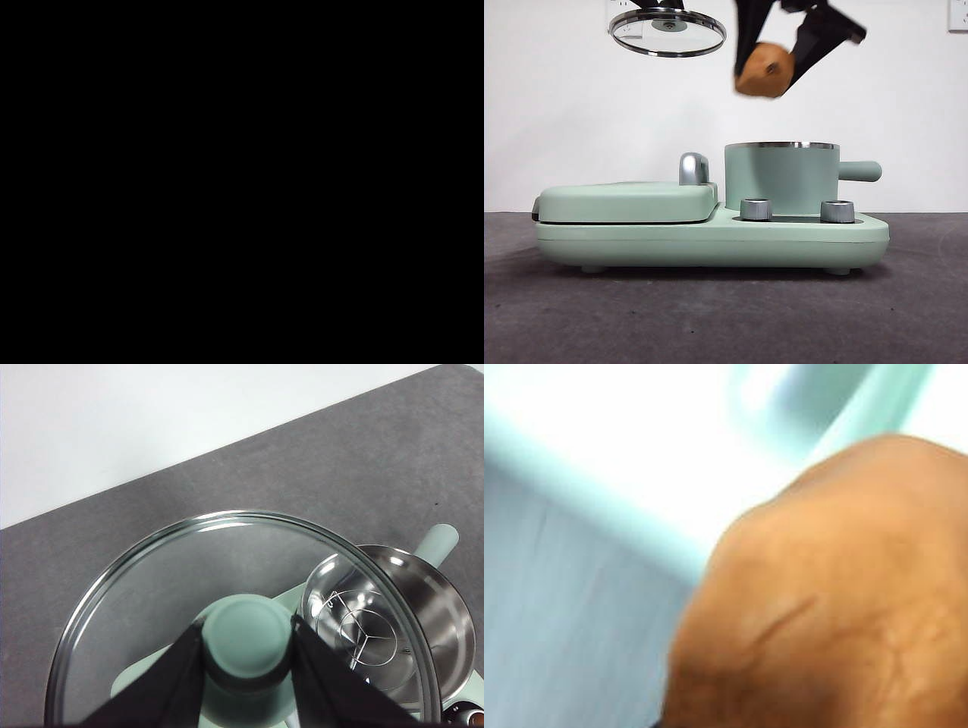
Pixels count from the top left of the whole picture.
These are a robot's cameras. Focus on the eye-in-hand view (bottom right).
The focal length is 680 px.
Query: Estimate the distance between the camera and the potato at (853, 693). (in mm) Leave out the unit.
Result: 81
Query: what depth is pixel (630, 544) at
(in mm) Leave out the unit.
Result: 364
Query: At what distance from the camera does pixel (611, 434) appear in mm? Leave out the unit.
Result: 265
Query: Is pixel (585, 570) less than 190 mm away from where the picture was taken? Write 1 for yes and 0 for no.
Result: 0
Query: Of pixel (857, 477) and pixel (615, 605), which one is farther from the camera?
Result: pixel (615, 605)
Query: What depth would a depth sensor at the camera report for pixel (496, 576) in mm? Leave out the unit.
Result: 399
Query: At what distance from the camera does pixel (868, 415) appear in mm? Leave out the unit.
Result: 231
